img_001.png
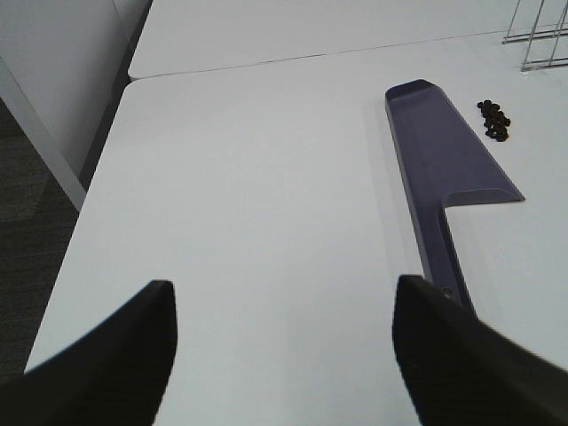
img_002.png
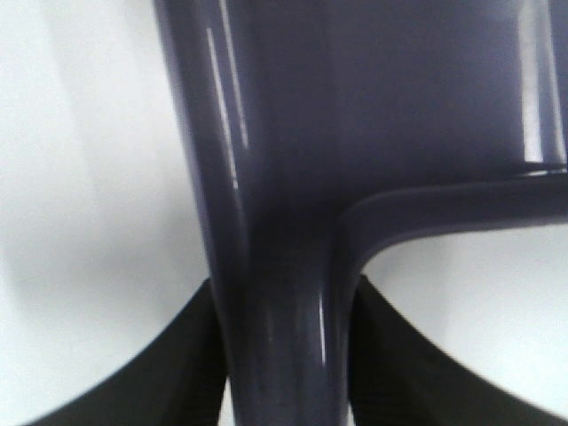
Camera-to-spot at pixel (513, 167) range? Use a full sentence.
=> In camera coordinates, the spot at pixel (513, 167) has a depth of 129 millimeters.
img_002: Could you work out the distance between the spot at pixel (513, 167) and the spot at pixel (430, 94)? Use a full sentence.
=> Measured in 3D, the distance from the spot at pixel (513, 167) to the spot at pixel (430, 94) is 33 millimeters.
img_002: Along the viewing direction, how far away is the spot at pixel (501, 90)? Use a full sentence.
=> The distance from the camera to the spot at pixel (501, 90) is 123 millimeters.
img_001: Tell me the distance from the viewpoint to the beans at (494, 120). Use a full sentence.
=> The beans at (494, 120) are at a depth of 547 millimeters.
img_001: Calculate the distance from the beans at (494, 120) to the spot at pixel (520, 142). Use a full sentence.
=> In the real scene, the beans at (494, 120) and the spot at pixel (520, 142) are separated by 45 millimeters, point to point.
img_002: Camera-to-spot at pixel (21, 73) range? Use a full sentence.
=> From where the picture was taken, the spot at pixel (21, 73) is about 117 millimeters away.
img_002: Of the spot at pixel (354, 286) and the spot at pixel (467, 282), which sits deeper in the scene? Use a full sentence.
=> Of the spot at pixel (354, 286) and the spot at pixel (467, 282), the more remote from the camera is the spot at pixel (467, 282).
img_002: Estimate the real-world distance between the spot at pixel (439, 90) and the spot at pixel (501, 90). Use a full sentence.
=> In the real scene, the spot at pixel (439, 90) and the spot at pixel (501, 90) are separated by 17 millimeters, point to point.
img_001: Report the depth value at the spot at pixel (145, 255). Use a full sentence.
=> The camera sees the spot at pixel (145, 255) at a depth of 466 millimeters.
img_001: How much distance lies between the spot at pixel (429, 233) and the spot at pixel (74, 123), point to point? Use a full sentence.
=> The distance of the spot at pixel (429, 233) from the spot at pixel (74, 123) is about 498 millimeters.
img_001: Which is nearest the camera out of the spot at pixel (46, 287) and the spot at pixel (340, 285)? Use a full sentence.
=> Depth-wise, of the spot at pixel (46, 287) and the spot at pixel (340, 285), the nearer is the spot at pixel (340, 285).
